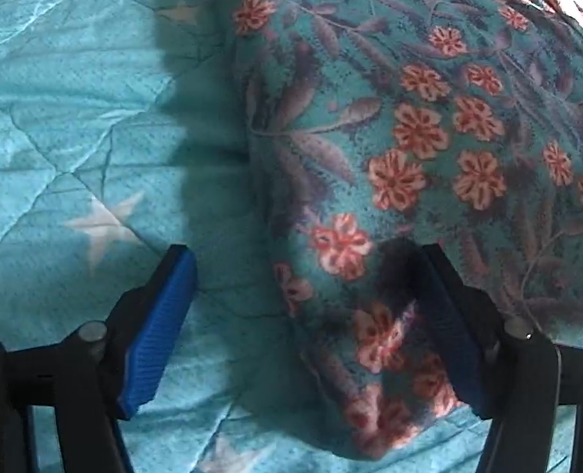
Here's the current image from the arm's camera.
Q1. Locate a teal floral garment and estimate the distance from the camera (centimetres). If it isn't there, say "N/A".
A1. (403, 107), 12 centimeters

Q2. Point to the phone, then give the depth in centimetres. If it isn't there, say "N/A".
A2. N/A

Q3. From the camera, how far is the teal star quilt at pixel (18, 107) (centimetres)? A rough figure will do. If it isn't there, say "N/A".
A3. 13

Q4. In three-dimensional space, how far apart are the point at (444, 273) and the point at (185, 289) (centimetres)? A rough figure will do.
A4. 7

